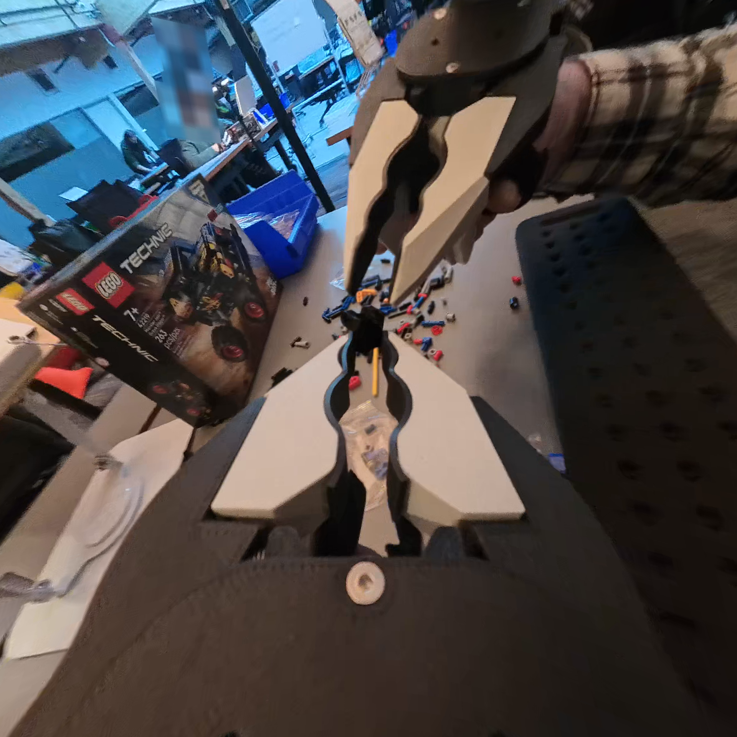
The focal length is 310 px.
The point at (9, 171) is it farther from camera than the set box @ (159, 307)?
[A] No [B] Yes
B
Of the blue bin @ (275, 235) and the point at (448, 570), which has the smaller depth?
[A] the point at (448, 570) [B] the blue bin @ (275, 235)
A
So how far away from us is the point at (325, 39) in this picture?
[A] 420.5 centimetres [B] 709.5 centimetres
A
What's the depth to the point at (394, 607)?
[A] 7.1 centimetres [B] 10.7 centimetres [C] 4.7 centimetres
C
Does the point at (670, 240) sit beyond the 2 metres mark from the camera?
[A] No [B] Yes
A
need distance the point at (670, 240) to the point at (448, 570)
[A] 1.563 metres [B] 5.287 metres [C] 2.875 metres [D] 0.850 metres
A
